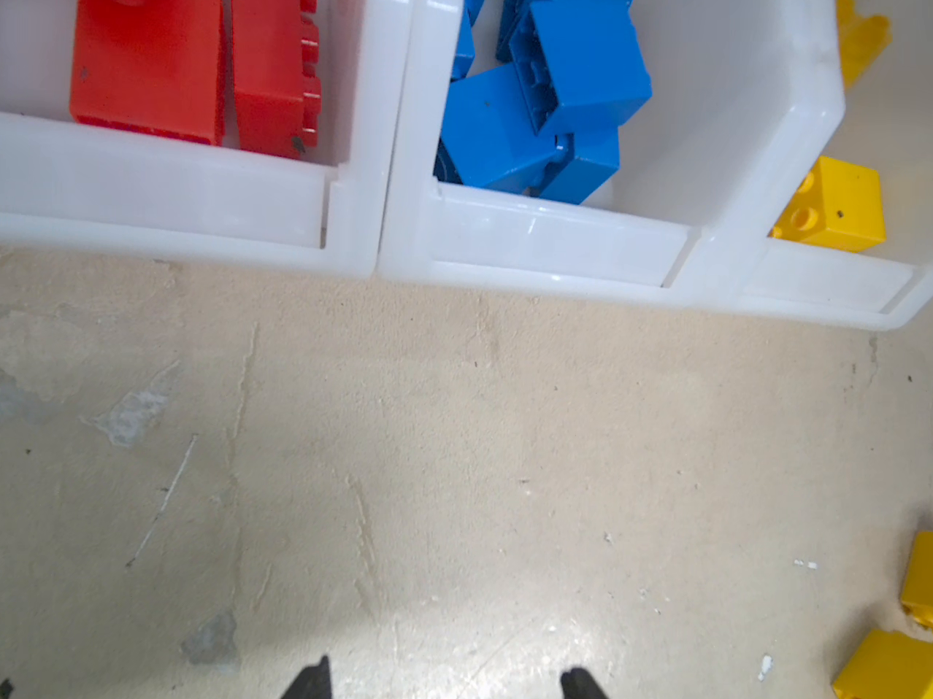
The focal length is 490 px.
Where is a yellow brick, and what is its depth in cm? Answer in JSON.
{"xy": [834, 218], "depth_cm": 21.0}
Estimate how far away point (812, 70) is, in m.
0.144
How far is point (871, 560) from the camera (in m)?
0.246
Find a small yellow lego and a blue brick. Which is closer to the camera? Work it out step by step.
Small yellow lego: at (907, 692), depth ≈ 20.7 cm
Blue brick: at (577, 57), depth ≈ 15.4 cm
Comparison: 15.4 < 20.7
Answer: blue brick
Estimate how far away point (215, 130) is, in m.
0.128
